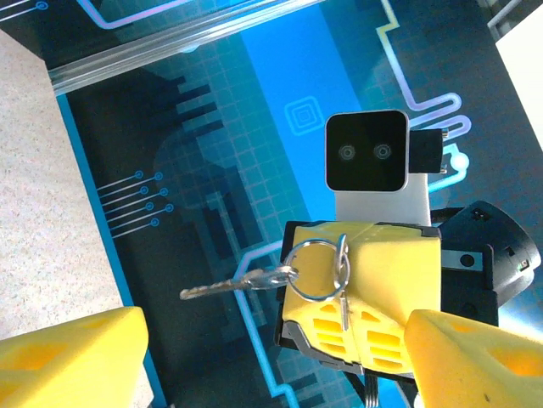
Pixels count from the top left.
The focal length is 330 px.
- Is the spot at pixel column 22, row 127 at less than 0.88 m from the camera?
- Yes.
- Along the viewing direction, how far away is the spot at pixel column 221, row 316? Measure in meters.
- 0.691 m.
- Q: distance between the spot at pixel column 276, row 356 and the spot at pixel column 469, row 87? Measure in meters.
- 0.720 m.
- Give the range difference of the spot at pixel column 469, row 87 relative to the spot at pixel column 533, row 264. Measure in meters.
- 0.521 m.
